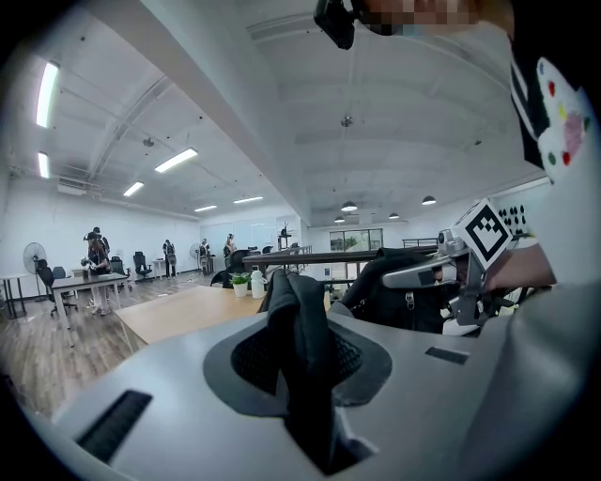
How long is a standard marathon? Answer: A marathon is about 42.2 kilometres long.
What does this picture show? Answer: It shows a wide, fisheye view of a bright, open workspace with tables, chairs and robotic-looking equipment, seen from a camera on a gripper.
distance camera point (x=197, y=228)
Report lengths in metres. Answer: around 5.87 m
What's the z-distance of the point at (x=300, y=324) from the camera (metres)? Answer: around 0.09 m
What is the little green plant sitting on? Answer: A wooden table
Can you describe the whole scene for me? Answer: This is a large white room with a sloping ceiling, long ceiling lights and a wood-look floor. Tables, dark office chairs and a standing fan are spread out on the left, with some dark upright figures or machines further back. Close to the camera are a grey surface with black parts and, on the right, a square black-and-white marker.
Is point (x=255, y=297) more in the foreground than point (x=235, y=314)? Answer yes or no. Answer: no
